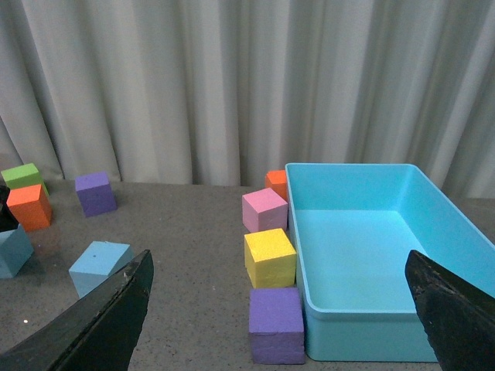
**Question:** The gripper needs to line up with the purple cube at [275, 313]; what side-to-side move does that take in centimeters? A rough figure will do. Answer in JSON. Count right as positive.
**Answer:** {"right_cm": 2}

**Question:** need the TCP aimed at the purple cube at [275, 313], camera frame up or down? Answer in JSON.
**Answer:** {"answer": "down"}

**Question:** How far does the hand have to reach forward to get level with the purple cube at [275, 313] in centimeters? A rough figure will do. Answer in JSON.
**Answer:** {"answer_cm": 15}

